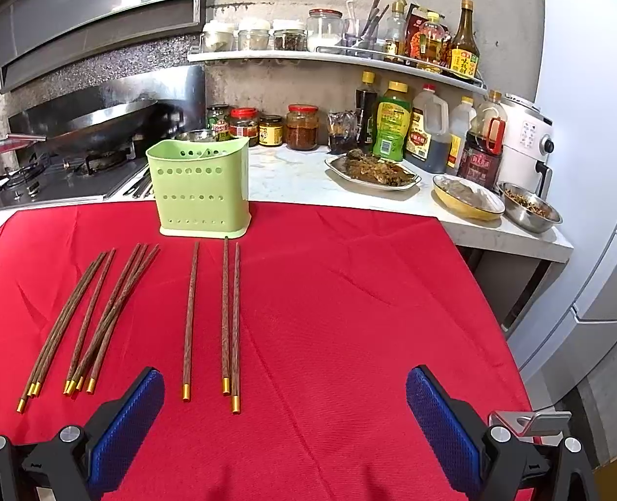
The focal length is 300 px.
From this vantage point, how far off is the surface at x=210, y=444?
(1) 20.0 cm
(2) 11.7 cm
(1) 20.0 cm
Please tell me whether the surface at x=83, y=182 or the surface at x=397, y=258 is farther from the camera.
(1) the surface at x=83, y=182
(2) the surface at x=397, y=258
(1) the surface at x=83, y=182
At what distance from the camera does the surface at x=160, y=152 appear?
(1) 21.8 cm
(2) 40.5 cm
(2) 40.5 cm
